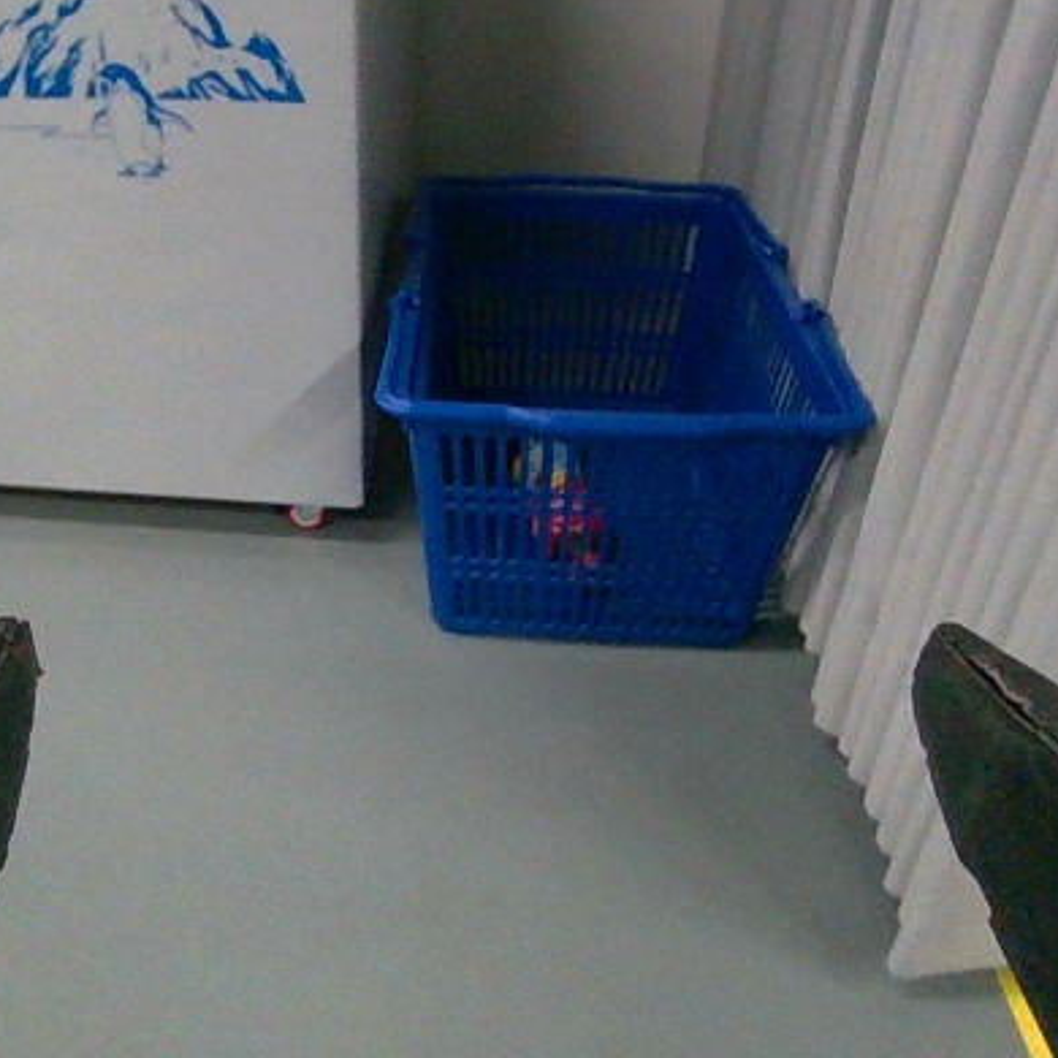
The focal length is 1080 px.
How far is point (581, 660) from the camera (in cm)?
85.8
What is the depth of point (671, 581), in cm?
84.6
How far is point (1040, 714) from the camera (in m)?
0.09
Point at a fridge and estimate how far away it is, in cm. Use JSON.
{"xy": [36, 42], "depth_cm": 76.1}
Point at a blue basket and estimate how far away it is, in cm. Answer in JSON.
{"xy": [622, 394], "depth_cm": 114.4}
